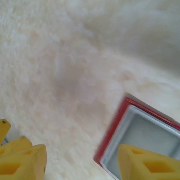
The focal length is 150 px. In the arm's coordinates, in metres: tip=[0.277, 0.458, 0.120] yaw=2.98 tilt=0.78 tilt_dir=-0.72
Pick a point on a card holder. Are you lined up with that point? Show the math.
Card holder: at (150, 135)
Where the gripper would land, going straight down: (141, 119)
Error right in the image ≈ 0.011 m
Error up in the image ≈ -0.017 m
Image right, in the arm's axes = (cos(yaw), sin(yaw)) = (cos(2.98), sin(2.98)) = (-0.987, 0.161)
Image up, in the arm's axes = (-sin(yaw), cos(yaw)) = (-0.161, -0.987)
Move = error right × image right + error up × image up = 0.011 × (-0.987, 0.161) + (-0.017) × (-0.161, -0.987) = (-0.008, 0.019) m
New position = tip + move = (0.277, 0.458) + (-0.008, 0.019) = (0.269, 0.477) m
Distance to move = √((-0.008)² + 0.019²) = 0.021 m
Lined up (within 0.02 m)? 0.021 ≥ 0.02, so no
